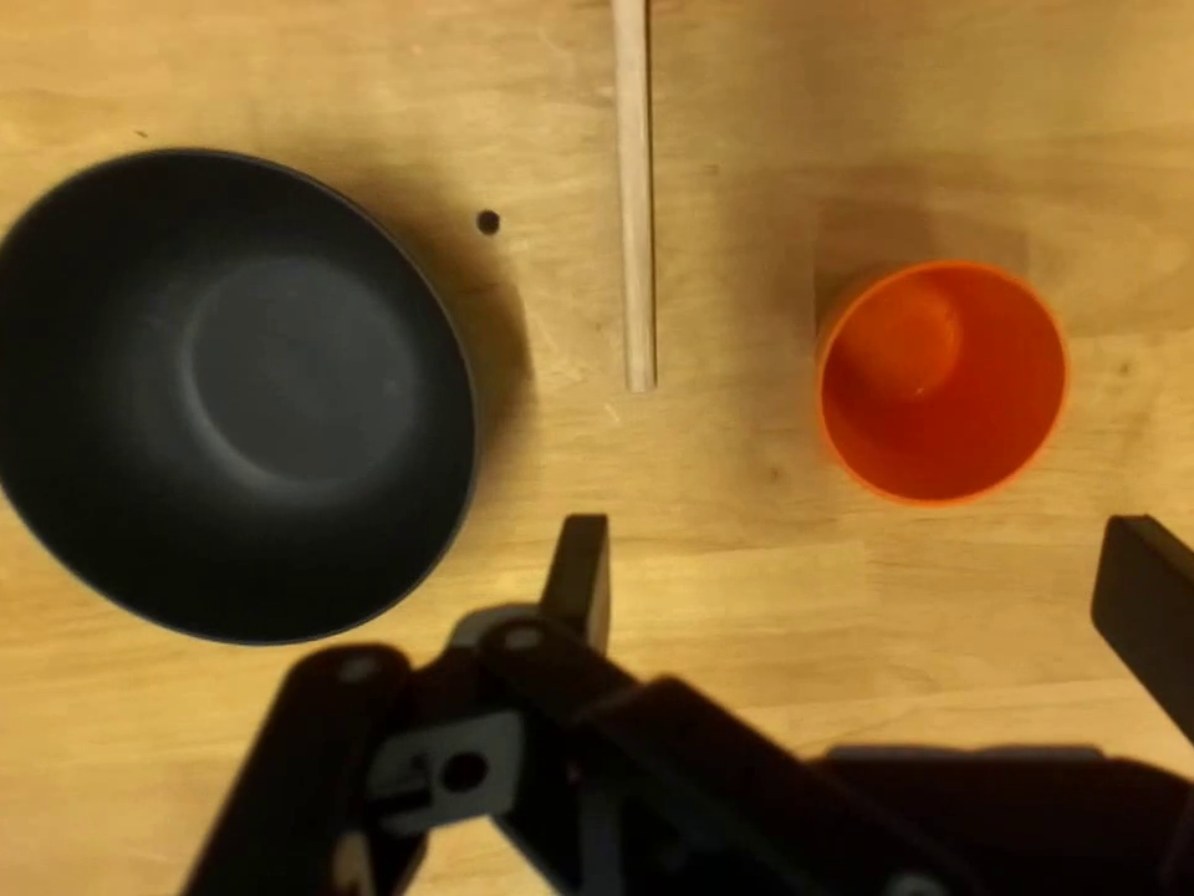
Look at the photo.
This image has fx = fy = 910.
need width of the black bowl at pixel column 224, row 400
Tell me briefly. Maybe 16.6cm.
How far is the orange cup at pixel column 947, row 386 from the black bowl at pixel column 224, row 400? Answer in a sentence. My estimate is 28.5cm.
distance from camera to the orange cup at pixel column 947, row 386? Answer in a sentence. The depth is 34.6cm.
